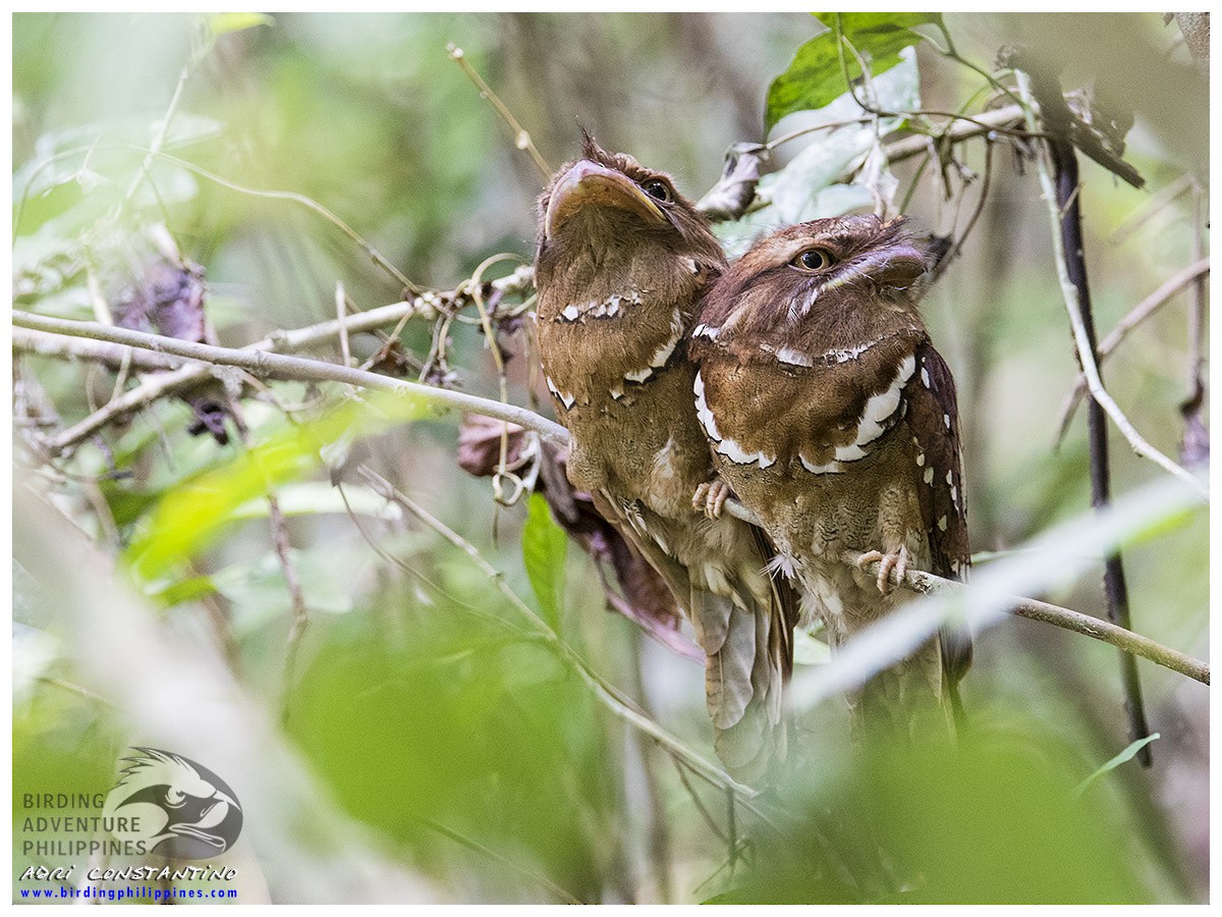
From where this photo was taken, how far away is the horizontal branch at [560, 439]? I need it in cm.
52.7 cm, roughly.

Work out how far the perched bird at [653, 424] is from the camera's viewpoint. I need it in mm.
Around 510 mm.

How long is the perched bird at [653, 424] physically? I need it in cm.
I make the perched bird at [653, 424] about 21.9 cm.

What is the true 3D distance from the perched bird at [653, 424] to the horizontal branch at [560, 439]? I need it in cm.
Roughly 3.6 cm in a straight line.

